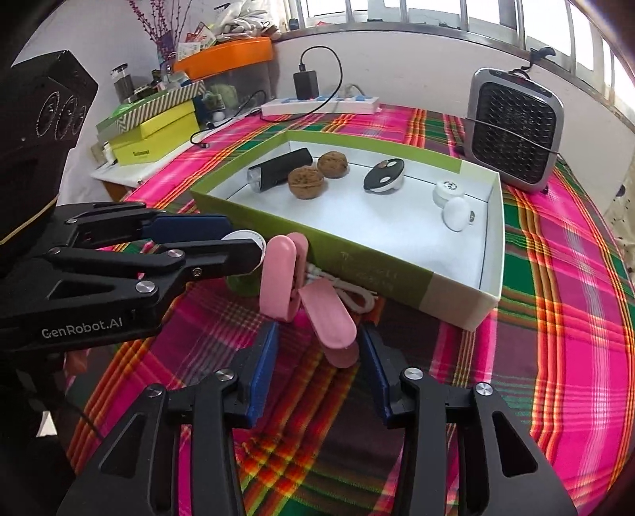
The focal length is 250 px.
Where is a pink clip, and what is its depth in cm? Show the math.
Position in the image: (317, 313)
Endpoints: (314, 281), (351, 365)
Size in pixels = √((351 − 314)² + (365 − 281)²) = 92 px
Actual size ≈ 4.7 cm
Distance from the camera = focal length × actual size ÷ size in pixels = 250 × 4.7 ÷ 92 = 12.8 cm
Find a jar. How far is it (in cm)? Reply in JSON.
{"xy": [242, 283], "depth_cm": 15.7}
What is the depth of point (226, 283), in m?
0.165
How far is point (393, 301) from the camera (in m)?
0.141
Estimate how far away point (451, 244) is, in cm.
16.0
